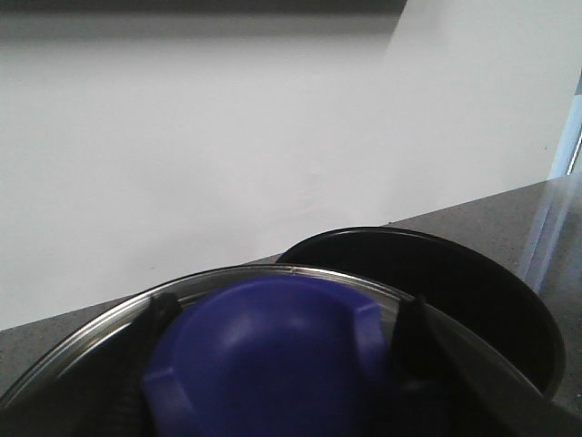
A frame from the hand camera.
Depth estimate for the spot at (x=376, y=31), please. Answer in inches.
I'd say 19.3 in.

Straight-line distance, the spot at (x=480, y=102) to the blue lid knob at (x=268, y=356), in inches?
It comes to 23.7 in.

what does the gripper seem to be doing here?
It seems to be moving a round, metal-rimmed item by its grip, possibly putting a lid on or taking it off.

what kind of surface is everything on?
A dark grey speckled countertop

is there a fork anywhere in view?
No, no fork visible.

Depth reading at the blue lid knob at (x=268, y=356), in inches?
3.8 in.

